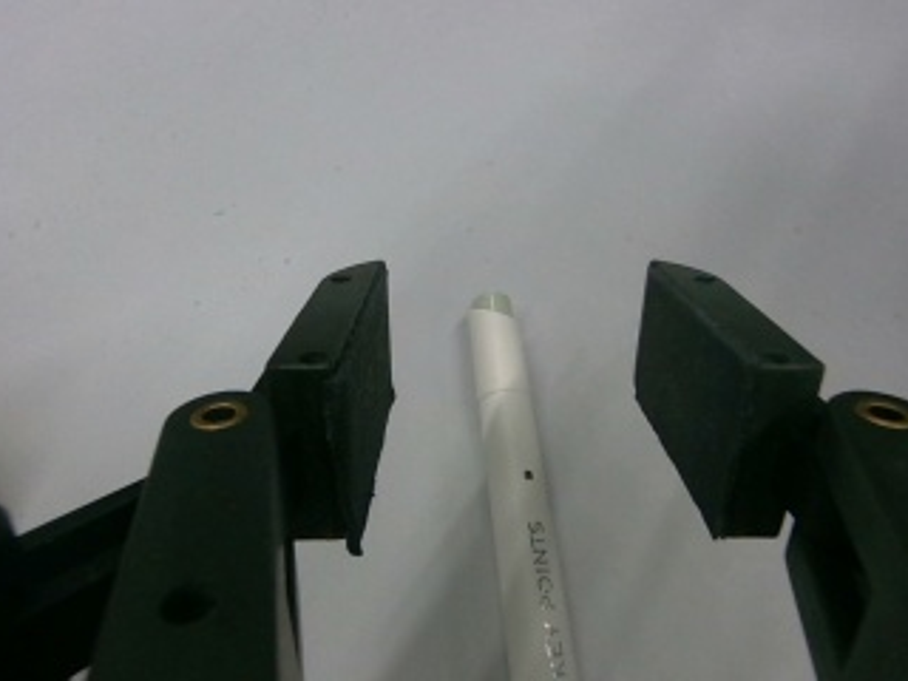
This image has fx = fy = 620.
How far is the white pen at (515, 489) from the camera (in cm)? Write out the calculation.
Real span ≈ 1.2 cm
Edges: (488, 493), (544, 486)
Apparent span = √((544 − 488)² + (493 − 486)²) = 56 px
Distance from the camera = focal length × real span / apparent span = 620 × 1.2 / 56 = 13.3 cm
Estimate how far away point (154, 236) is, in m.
0.175
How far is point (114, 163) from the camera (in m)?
0.190
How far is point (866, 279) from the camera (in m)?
0.173
